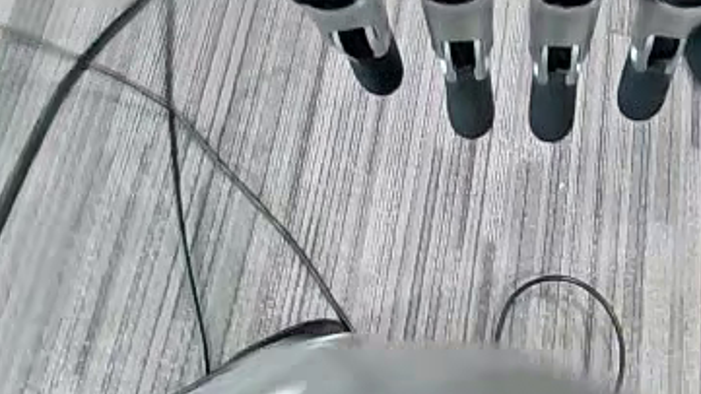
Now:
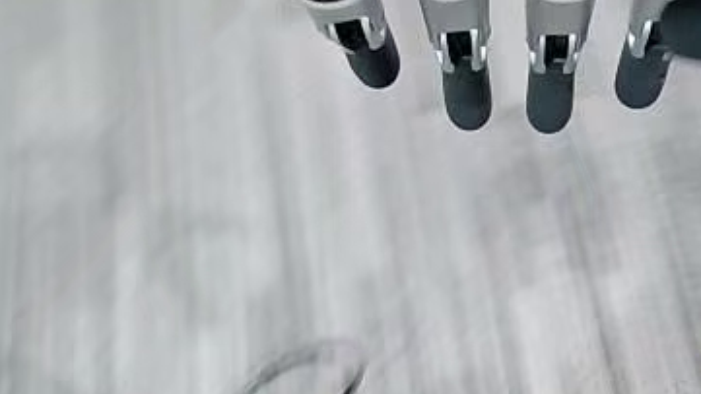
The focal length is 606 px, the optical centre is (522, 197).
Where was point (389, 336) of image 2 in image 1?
[583, 181]
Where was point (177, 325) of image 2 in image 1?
[427, 102]
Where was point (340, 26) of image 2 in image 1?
on the gripper
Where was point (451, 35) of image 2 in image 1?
on the gripper
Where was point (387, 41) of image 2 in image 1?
on the gripper
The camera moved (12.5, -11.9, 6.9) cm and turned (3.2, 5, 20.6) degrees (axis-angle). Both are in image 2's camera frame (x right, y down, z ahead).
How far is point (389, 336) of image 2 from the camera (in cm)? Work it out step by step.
Same point in image 1: (583, 181)
Lens distortion: small
Corrected for the turn = (583, 181) rotated by (-3.2, -5, -20.6) degrees = (528, 203)
Disparity in x = 528 − 389 = 139 px
Pixels from centre = 528 − 522 = 6 px
Depth = (focal length × move right − pixels from centre × move ahead) ÷ disparity = (606 × 12.5 − 6 × 6.9) ÷ 139 = (7575 − 41.4) ÷ 139 = 7533.6 ÷ 139 = 54.2 cm
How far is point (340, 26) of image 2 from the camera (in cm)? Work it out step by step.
Same point in image 1: it moves with the camera, so can't triangulate
Depth ≈ 13.2 cm
